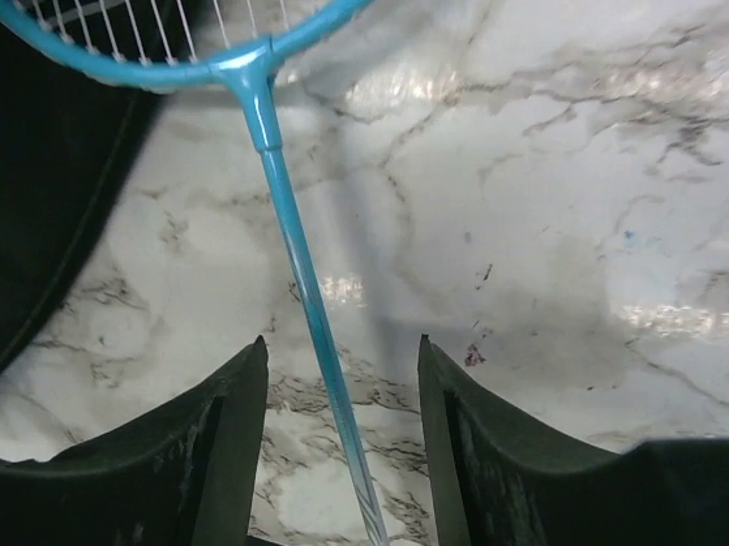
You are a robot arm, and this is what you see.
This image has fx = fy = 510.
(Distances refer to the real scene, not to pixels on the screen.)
Find the distance between the spot at (221, 63) and the spot at (411, 458).
15.5 centimetres

Find the distance between the spot at (320, 74) and the spot at (457, 310).
9.5 centimetres

Find the distance between the spot at (427, 127) and the spot at (333, 236).
5.1 centimetres

Tell me the distance from the viewpoint to the spot at (411, 458).
20.0 centimetres

Checking: how far is the spot at (457, 310) from my camera right now?
18.1 centimetres

Identify whichever of the spot at (221, 63) and the spot at (427, 127) lies farther from the camera.
the spot at (427, 127)

